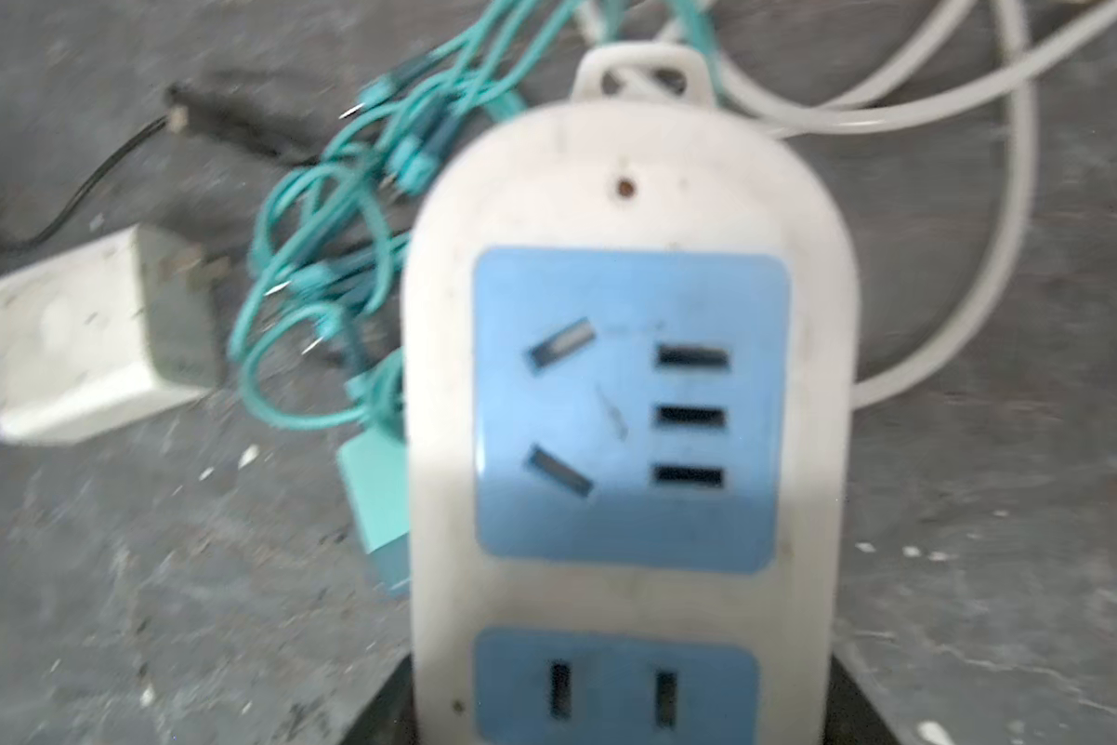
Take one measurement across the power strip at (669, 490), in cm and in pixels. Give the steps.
Physical span ≈ 4.9 cm
Edges: (410, 490), (842, 490)
Span in pixels = 842 − 410 = 432 px
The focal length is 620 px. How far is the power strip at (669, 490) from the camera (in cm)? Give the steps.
Depth = focal length × physical span ÷ span in pixels = 620 × 4.9 ÷ 432 = 7.0 cm
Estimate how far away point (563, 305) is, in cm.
6.9
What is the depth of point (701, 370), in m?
0.068
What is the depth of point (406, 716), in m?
0.079
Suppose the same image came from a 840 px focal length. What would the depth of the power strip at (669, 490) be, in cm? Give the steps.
Depth = focal length × physical span ÷ span in pixels = 840 × 4.9 ÷ 432 = 9.5 cm
